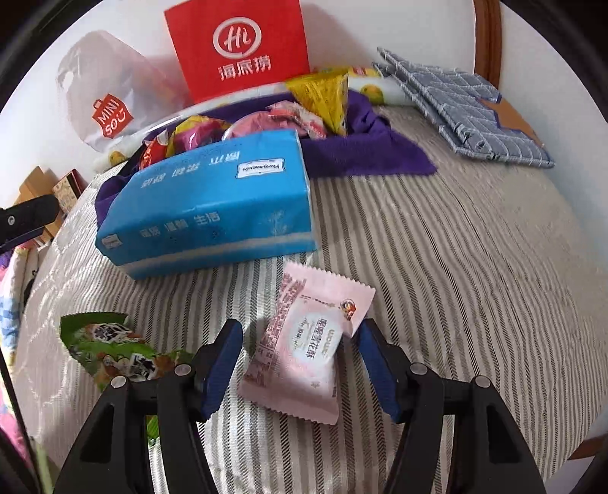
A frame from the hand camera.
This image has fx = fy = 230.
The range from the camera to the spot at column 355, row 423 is 9.5 cm.
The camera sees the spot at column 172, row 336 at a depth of 13.3 cm.
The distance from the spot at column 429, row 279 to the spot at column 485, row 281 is 4.7 cm.
